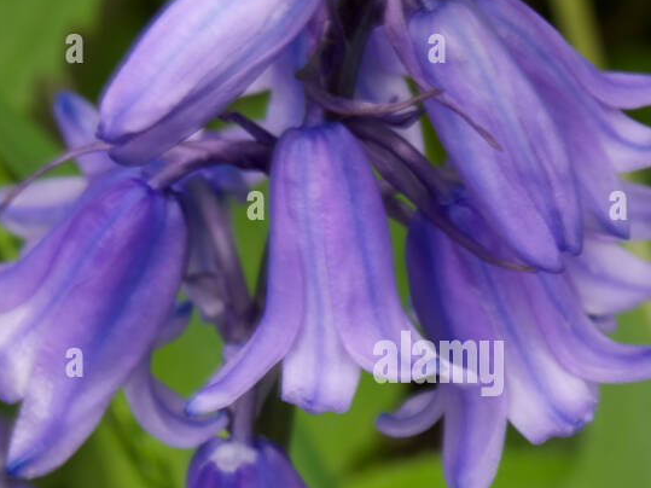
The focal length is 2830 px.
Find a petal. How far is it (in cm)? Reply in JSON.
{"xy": [509, 122], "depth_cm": 17.6}
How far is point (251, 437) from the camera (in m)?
0.19
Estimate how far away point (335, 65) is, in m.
0.18
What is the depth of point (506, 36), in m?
0.18
